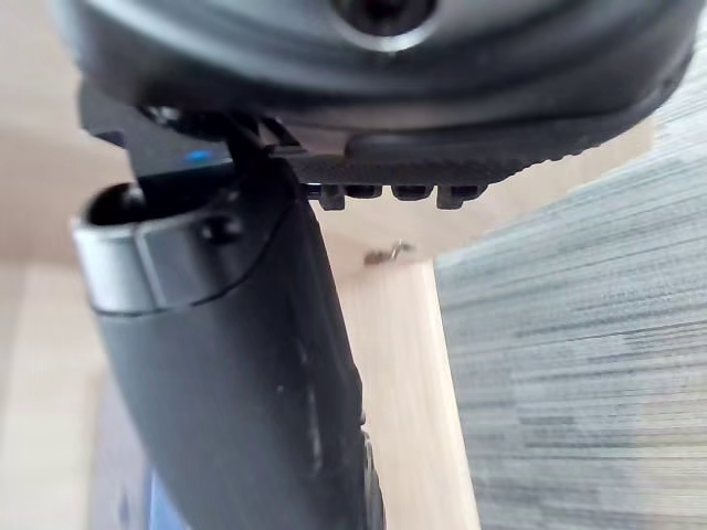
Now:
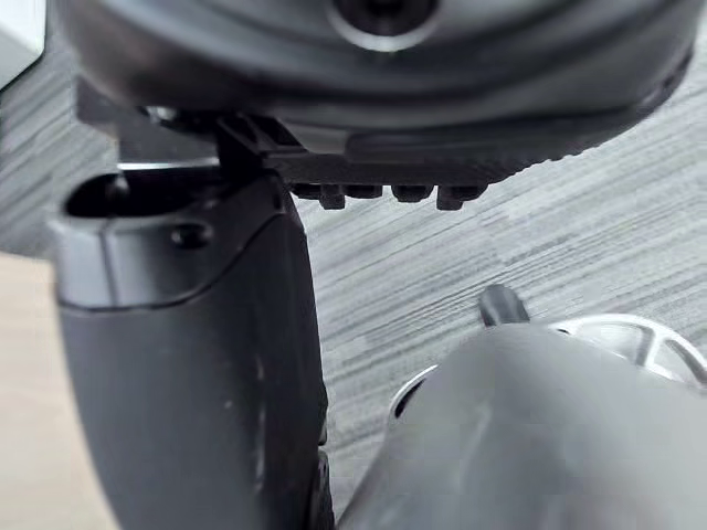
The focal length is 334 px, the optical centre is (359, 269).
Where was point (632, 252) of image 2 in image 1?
out of view
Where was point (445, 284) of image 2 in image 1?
out of view
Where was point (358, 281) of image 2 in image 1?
[626, 266]
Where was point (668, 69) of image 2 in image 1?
on the gripper
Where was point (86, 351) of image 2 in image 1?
moved
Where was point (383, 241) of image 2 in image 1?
[675, 219]
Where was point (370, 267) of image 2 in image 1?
[648, 251]
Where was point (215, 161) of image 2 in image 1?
moved
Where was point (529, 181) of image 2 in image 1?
out of view
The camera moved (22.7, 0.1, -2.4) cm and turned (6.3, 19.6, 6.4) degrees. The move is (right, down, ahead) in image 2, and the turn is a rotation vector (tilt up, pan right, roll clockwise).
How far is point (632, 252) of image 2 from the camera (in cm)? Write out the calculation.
In image 1: out of view, so can't triangulate
Estimated depth: about 51.1 cm
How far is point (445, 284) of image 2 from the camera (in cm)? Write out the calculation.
In image 1: out of view, so can't triangulate
Estimated depth: about 60.9 cm
